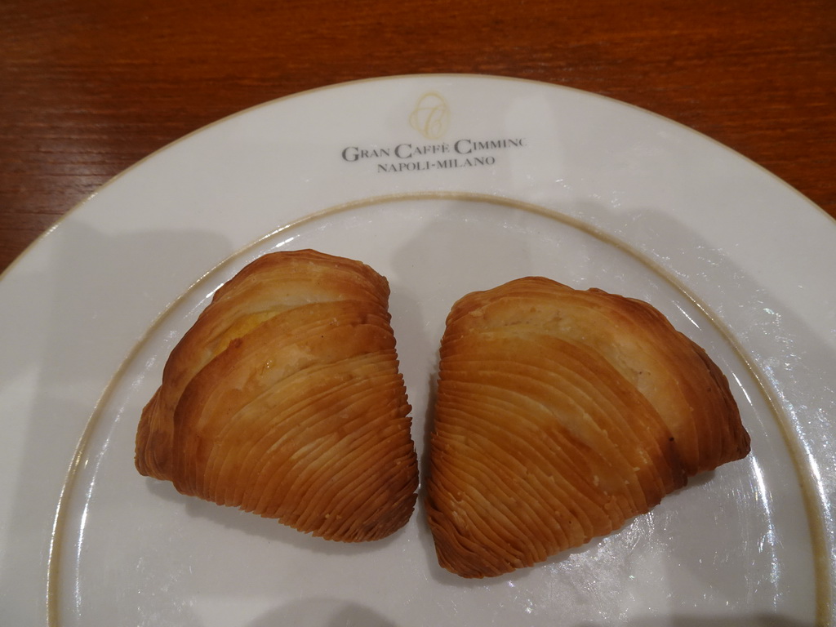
Q: Would you say the golden brown pastry seen at <563, 423> is wider than 50 mm?
A: yes
